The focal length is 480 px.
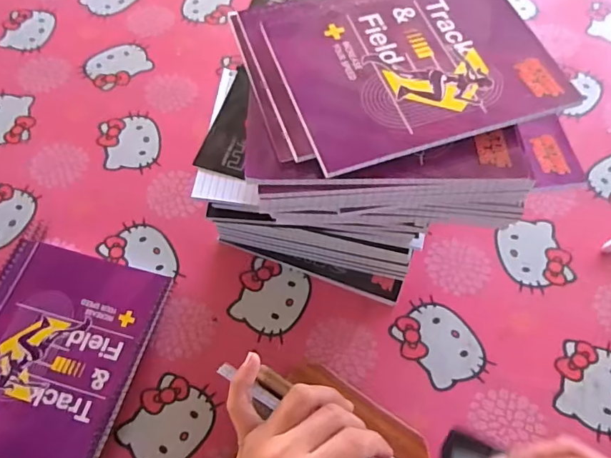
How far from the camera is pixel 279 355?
18.13 inches

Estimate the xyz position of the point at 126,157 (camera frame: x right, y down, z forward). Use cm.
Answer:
(-21.1, -8.3, 57.9)

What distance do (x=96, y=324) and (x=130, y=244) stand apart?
0.100m

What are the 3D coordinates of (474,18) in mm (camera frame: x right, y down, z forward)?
(133, -164, 391)

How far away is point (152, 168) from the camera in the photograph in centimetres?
57.0

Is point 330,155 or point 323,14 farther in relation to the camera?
point 323,14

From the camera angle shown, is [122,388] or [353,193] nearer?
[353,193]

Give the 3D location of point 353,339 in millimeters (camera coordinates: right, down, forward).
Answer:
(46, 109, 469)

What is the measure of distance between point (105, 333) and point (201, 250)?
0.127m

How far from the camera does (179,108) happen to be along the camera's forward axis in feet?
2.027

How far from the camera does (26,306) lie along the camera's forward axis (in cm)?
45.9

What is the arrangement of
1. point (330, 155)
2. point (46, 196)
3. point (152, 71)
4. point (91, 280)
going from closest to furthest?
point (330, 155) → point (91, 280) → point (46, 196) → point (152, 71)

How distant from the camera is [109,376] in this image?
1.417 ft

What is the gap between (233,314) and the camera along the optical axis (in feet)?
1.581

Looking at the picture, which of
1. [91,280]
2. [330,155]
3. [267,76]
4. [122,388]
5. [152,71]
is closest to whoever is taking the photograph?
[330,155]

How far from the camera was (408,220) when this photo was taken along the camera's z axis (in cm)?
39.5

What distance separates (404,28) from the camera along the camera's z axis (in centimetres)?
38.6

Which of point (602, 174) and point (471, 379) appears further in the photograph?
point (602, 174)

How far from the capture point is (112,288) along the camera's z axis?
47.0cm

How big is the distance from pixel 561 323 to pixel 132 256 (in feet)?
1.456

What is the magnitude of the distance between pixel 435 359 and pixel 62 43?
2.045ft

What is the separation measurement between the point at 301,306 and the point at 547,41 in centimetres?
49.6

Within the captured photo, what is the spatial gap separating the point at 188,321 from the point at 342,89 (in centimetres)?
27.0
